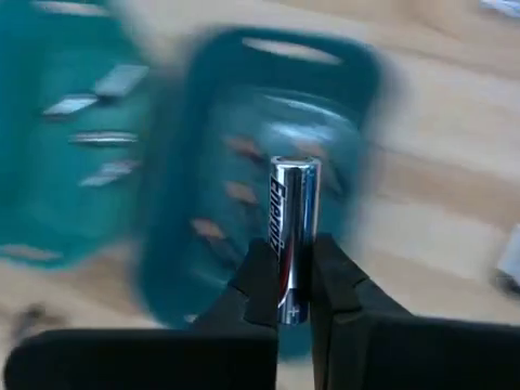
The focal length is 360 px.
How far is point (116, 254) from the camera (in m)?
0.33
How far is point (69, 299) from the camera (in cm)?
34.1
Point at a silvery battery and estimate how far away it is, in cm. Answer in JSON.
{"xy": [288, 222], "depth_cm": 9.1}
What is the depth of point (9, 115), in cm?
32.3
